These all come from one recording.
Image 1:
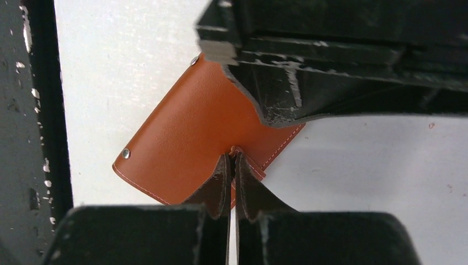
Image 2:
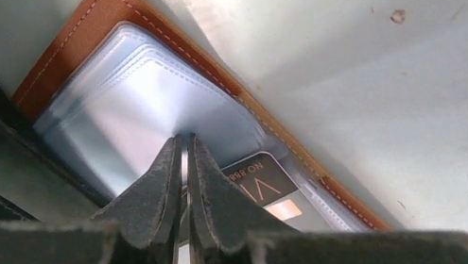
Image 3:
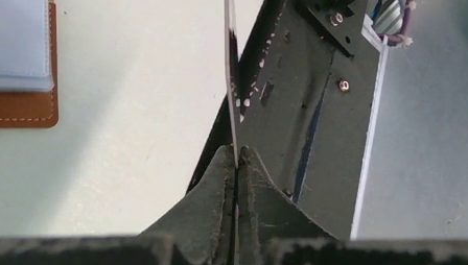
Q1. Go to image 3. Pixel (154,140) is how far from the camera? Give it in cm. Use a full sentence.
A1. Pixel (154,140) lies at roughly 23.4cm from the camera.

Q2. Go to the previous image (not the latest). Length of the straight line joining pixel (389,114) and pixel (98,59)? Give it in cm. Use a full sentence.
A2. The distance from pixel (389,114) to pixel (98,59) is 9.8cm.

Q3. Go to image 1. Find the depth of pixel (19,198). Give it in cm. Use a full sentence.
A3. The estimated depth of pixel (19,198) from the camera is 17.5cm.

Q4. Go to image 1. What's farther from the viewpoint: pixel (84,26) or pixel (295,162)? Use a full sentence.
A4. Of pixel (84,26) and pixel (295,162), the one with the larger depth is pixel (295,162).

